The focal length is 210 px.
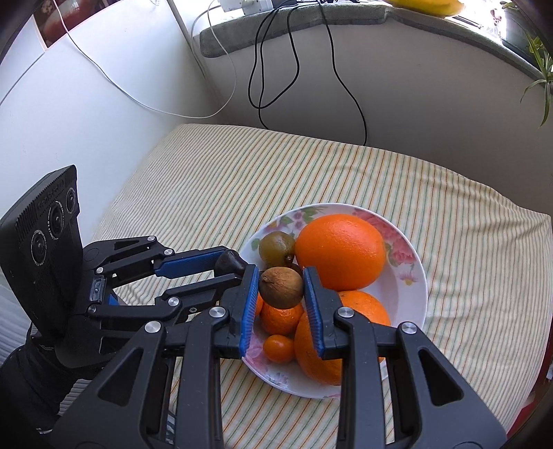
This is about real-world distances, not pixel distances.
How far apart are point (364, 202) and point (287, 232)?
0.316ft

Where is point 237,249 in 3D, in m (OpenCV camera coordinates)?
(-0.045, 0.034, 0.237)

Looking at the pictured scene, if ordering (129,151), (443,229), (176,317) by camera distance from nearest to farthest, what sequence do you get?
(176,317) < (443,229) < (129,151)

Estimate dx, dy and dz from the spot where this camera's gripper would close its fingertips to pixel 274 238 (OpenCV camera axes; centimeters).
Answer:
(-0.4, -2.0, 5.0)

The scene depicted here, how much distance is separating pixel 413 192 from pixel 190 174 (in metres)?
0.332

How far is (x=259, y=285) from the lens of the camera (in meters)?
0.112

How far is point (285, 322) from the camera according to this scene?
148 millimetres

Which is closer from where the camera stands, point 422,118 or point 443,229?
point 443,229

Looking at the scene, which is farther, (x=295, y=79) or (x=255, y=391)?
(x=295, y=79)

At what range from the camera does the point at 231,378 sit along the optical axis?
15.9 cm

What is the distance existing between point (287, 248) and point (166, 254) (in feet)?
0.315

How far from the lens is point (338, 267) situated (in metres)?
0.143

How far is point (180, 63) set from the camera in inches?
15.13

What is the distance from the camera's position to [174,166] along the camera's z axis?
357 mm

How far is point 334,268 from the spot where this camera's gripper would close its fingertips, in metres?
0.042

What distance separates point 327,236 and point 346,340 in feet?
0.303

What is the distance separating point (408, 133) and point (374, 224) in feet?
0.938

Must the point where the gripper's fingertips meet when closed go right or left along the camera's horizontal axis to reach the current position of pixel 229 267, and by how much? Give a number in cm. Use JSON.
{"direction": "left", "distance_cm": 3.3}

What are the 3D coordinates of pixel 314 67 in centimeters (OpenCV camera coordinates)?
(6.7, -27.8, 31.7)

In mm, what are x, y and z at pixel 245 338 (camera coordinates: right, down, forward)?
(-12, 44, 69)

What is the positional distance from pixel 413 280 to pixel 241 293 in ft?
0.470

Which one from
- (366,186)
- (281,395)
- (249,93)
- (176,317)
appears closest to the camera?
(176,317)

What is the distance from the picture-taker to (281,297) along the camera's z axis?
0.351 feet

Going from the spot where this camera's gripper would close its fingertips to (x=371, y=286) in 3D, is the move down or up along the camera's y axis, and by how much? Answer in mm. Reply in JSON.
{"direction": "down", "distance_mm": 24}

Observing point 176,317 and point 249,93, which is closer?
point 176,317

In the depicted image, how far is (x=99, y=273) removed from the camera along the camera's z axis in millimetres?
111

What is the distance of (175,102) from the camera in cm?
42.9
